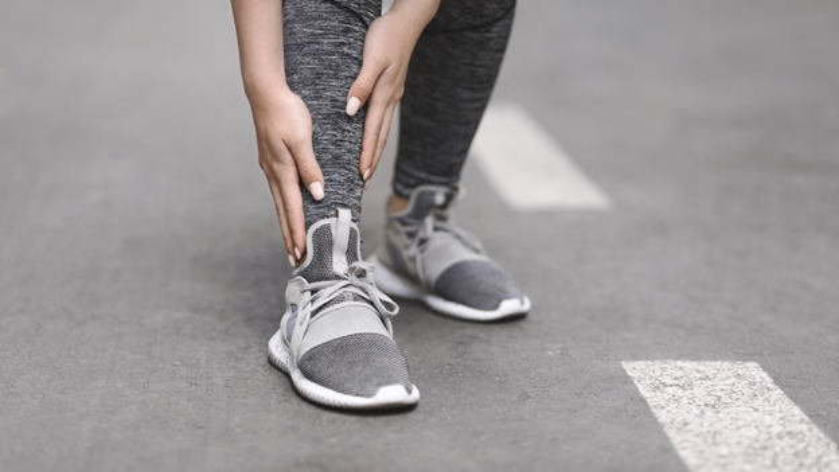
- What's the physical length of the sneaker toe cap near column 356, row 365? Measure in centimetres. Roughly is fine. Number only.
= 10
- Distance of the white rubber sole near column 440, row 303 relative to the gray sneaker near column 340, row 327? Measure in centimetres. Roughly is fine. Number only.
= 22
